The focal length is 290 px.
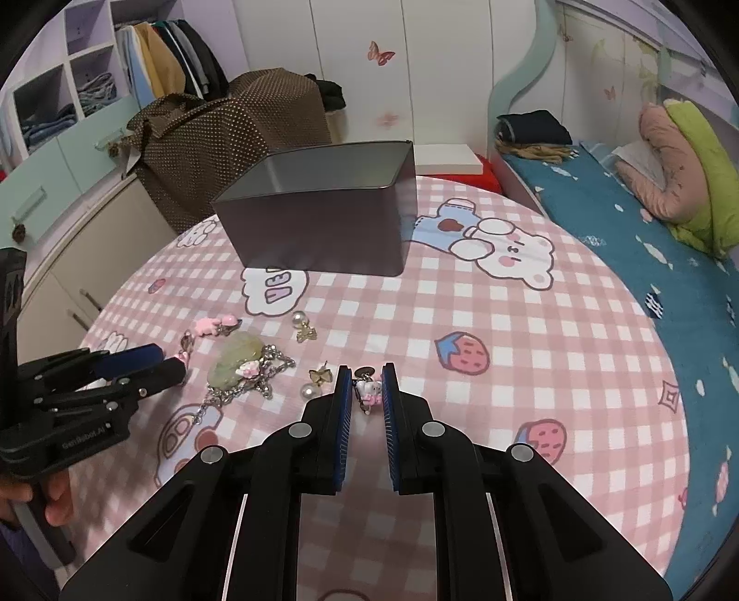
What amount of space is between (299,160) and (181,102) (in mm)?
1055

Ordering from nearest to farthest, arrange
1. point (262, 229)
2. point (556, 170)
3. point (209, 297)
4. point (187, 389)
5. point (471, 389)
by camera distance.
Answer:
point (471, 389) < point (187, 389) < point (262, 229) < point (209, 297) < point (556, 170)

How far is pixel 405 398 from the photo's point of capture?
97mm

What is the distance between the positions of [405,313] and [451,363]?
0.04 metres

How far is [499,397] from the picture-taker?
13.2cm

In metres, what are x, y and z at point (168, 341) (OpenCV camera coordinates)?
(-0.161, 0.027, 0.196)

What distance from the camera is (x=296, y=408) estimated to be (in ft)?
0.48

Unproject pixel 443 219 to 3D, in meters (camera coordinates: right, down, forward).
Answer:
(0.071, -0.079, 0.239)

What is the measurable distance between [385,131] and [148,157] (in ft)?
3.54

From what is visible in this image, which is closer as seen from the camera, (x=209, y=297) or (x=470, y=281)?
(x=470, y=281)

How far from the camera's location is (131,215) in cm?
64.9

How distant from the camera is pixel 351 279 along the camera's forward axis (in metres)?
0.21

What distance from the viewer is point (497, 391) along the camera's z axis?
0.441 ft

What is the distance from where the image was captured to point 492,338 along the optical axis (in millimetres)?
156

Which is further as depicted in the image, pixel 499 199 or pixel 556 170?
pixel 556 170

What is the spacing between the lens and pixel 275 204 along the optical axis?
0.18 m

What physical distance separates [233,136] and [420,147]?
0.95m
